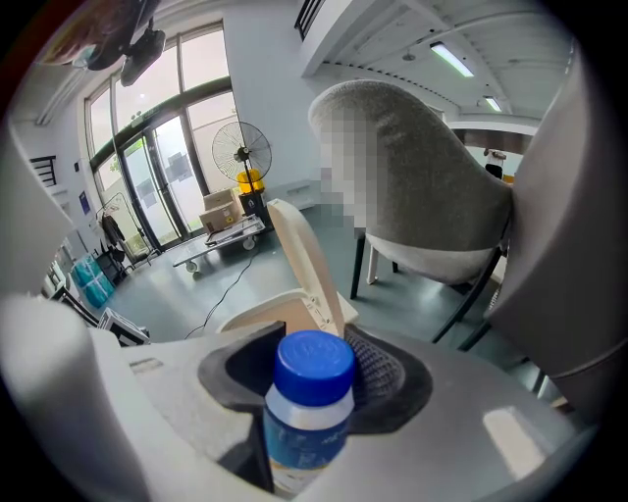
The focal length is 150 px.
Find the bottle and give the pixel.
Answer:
[309, 412]

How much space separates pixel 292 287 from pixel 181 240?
303.4cm

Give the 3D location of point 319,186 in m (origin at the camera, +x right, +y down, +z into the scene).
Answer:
(0.087, -1.136, 2.481)

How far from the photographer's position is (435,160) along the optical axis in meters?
0.129

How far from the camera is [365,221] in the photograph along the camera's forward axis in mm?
285

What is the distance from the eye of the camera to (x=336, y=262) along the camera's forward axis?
114.0 cm

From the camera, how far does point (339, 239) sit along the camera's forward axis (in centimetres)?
143.6

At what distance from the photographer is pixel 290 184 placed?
2.397 metres

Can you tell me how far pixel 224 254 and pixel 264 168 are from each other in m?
1.475

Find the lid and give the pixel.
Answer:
(303,260)

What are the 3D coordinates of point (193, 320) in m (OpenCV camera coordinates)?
(-0.852, 0.488, 0.817)

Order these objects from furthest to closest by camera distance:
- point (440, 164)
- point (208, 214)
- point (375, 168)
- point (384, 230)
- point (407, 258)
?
point (208, 214) > point (407, 258) > point (384, 230) > point (375, 168) > point (440, 164)

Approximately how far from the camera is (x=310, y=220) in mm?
2070

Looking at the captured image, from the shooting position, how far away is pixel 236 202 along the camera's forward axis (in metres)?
2.398

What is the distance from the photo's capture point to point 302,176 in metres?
2.490

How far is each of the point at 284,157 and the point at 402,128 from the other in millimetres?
2654

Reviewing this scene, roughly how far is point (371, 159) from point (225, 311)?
3.628ft

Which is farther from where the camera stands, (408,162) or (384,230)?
(384,230)

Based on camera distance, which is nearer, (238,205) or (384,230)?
(384,230)
